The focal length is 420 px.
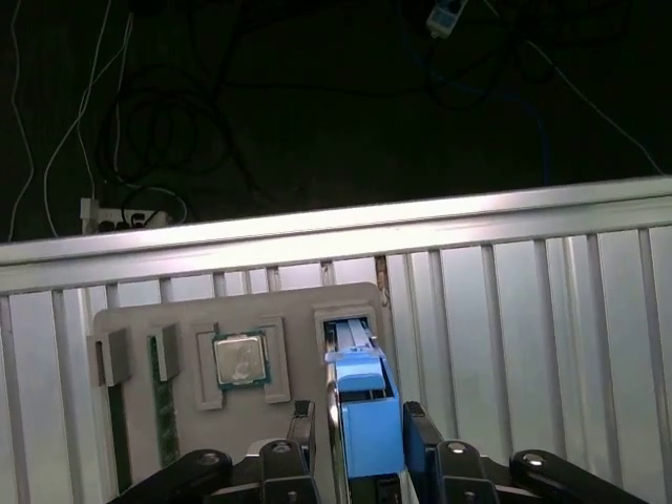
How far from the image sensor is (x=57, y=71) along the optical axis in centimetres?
114.9

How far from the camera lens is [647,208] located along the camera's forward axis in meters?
0.309

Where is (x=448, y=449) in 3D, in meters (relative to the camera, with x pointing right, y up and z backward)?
(0.030, -0.051, -0.108)

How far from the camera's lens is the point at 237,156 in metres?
1.142

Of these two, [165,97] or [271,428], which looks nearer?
[271,428]

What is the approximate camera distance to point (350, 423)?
5.75 inches

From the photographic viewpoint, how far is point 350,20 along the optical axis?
1.140 m

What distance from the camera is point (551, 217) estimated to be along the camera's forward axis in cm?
30.9

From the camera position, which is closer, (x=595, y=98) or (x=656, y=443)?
(x=656, y=443)

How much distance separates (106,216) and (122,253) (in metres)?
0.933

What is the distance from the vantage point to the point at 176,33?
3.750 feet

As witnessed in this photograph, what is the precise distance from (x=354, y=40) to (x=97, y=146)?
77.3 centimetres

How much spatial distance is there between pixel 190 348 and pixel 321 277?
104 mm

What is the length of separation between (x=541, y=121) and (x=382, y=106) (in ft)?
1.475

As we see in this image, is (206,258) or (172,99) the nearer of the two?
(206,258)

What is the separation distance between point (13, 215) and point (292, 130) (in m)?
0.813

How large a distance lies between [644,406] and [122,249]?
40.8 centimetres

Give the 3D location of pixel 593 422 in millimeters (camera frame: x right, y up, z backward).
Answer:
(194, -124, -309)

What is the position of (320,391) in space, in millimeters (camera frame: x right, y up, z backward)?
(-11, -96, -297)

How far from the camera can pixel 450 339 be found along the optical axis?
1.008 ft

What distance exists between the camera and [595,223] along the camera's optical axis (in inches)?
12.17
